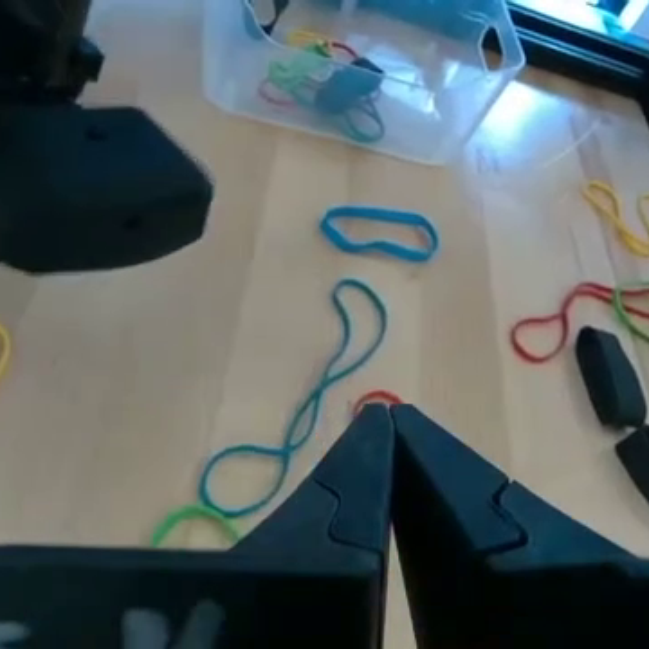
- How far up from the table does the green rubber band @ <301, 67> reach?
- About 0.055m.
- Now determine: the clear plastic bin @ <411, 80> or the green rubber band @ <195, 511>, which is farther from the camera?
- The clear plastic bin.
